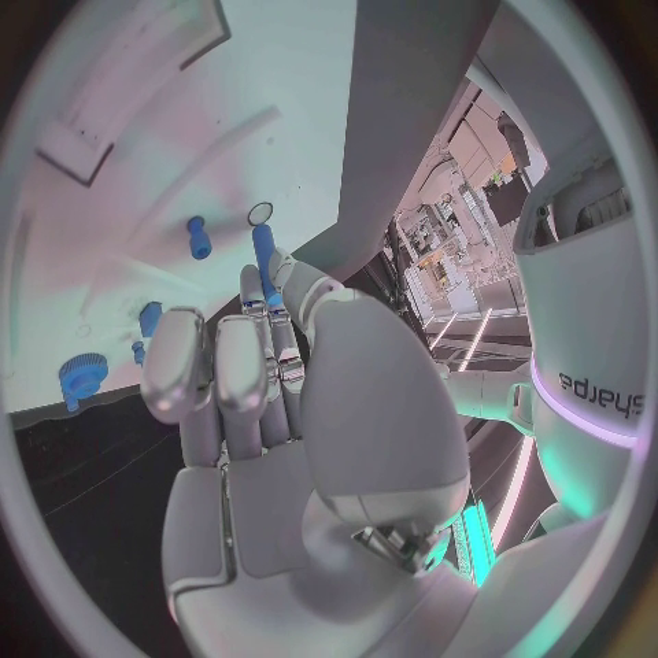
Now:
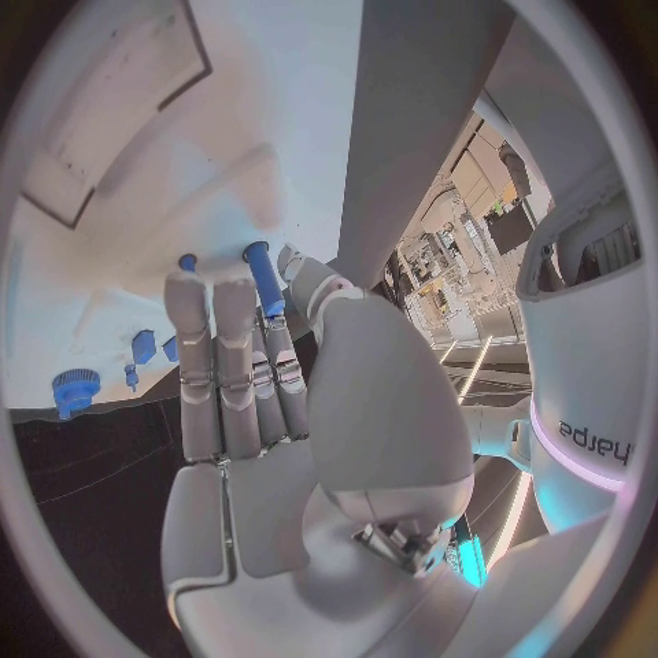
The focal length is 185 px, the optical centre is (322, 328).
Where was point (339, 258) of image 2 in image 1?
[339, 224]
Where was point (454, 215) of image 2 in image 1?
[452, 187]
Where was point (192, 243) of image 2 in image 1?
[200, 205]
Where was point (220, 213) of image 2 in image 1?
[227, 173]
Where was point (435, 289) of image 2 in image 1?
[434, 262]
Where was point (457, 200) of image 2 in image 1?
[455, 171]
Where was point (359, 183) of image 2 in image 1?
[358, 145]
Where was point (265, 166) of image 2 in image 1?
[270, 128]
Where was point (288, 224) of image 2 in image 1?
[291, 186]
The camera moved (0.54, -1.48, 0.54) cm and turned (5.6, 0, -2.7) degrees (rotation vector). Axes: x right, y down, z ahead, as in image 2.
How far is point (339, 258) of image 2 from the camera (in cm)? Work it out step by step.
In image 1: (339, 224)
Lens distortion: too large to triangulate
Estimated depth ≈ 25.4 cm
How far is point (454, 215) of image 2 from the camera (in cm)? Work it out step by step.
In image 1: (452, 187)
Lens distortion: too large to triangulate
Estimated depth ≈ 202.3 cm
